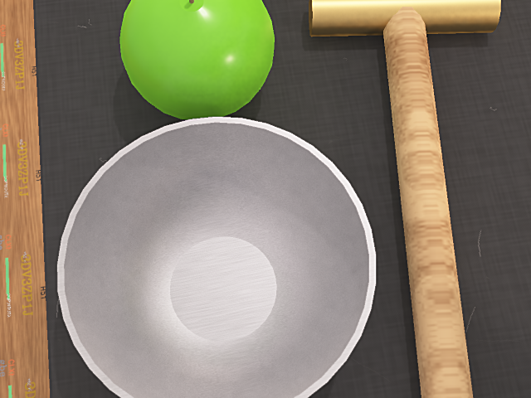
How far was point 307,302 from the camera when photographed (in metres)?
0.359

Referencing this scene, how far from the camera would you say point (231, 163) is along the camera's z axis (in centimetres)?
36.4

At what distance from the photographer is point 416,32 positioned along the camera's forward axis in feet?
1.309

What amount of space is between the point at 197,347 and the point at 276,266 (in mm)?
60

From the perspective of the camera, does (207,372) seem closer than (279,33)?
Yes

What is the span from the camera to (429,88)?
389 millimetres

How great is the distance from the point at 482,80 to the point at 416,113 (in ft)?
0.210

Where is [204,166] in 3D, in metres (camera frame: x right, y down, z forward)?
(-0.032, -0.017, 0.365)

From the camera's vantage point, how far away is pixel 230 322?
36.3 centimetres

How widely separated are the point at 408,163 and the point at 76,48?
210mm

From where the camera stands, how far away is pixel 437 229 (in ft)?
1.177

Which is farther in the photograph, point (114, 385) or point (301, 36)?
point (301, 36)

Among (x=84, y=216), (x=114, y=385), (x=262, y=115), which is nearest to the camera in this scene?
(x=114, y=385)

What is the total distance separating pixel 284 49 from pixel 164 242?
14.1 cm

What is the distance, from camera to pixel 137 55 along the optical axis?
35.1cm

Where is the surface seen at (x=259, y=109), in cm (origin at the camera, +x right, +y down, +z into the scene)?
(-0.4, -5.3, 40.9)

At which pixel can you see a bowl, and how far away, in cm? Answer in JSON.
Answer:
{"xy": [216, 264], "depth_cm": 37.3}

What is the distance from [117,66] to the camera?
418 mm
